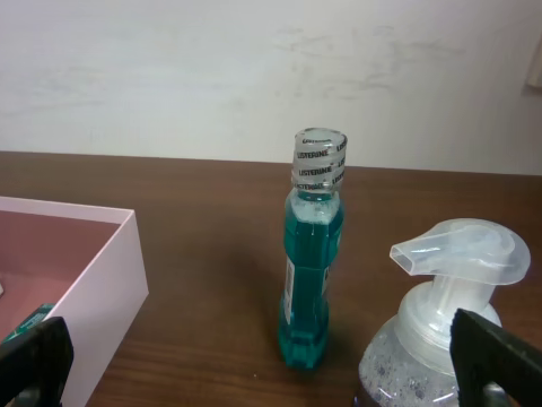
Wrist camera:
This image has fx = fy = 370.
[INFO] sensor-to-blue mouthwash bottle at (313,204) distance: 0.217m
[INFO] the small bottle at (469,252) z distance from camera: 0.138m
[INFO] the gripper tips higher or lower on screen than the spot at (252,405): Higher
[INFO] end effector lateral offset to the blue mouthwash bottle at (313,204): 0.039m to the right
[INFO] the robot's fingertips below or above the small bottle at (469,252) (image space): Below
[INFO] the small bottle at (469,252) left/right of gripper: Right
